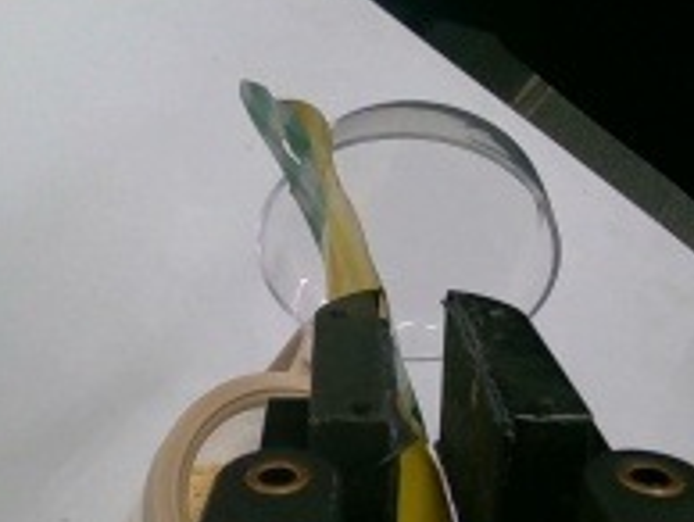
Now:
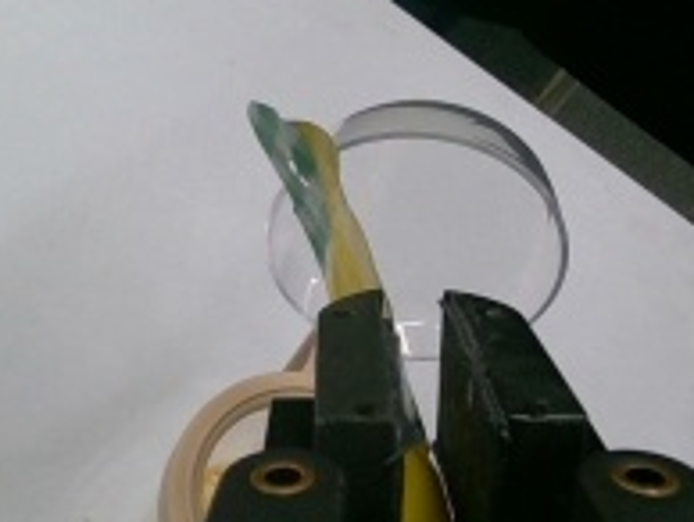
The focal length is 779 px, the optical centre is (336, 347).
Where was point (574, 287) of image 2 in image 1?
[562, 289]
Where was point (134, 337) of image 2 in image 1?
[115, 336]
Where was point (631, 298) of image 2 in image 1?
[609, 303]
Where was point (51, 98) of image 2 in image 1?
[32, 91]
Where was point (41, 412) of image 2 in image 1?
[20, 411]
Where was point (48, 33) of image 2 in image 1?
[29, 25]
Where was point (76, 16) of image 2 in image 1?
[58, 8]
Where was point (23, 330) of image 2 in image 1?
[2, 327]
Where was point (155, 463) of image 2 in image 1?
[137, 463]
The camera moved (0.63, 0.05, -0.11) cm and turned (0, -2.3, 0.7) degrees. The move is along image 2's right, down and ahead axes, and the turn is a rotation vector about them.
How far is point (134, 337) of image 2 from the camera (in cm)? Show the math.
Same point in image 1: (115, 336)
Lens distortion: small
With the camera's turn undone = (115, 336) rotated by (0, 2.3, -0.7) degrees = (148, 339)
Parallax in x = 148 - 134 = 14 px
Pixels from centre = 148 - 336 = -188 px
Depth = (focal length * move right - pixels from centre * move ahead) / parallax = (779 * 0.63 - (-188) * (-0.11)) / 14 = (490.77 - 20.68) / 14 = 470.09 / 14 = 33.6 cm
